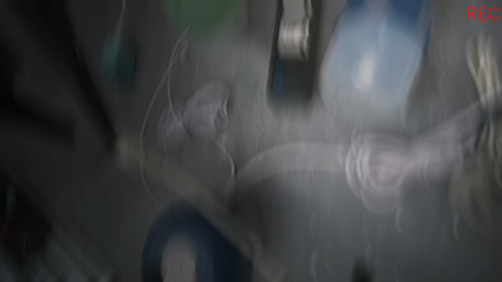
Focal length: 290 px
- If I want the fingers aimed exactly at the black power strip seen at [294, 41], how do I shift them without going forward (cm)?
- Approximately 3.5 centimeters right and 0.6 centimeters up.
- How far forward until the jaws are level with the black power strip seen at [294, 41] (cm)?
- Close to 27.6 centimeters.
